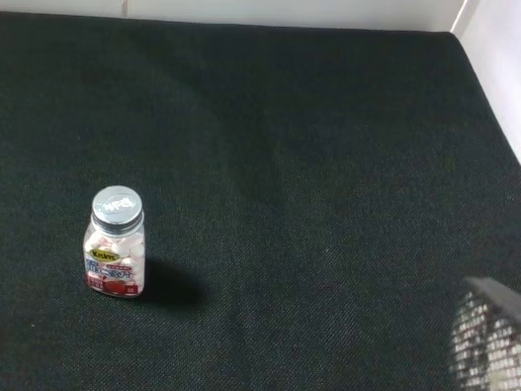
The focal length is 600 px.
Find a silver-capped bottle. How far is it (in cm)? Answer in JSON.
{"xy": [116, 243], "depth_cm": 37.7}
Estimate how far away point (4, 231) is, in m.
0.450
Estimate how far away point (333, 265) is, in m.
0.459
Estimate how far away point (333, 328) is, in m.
0.424
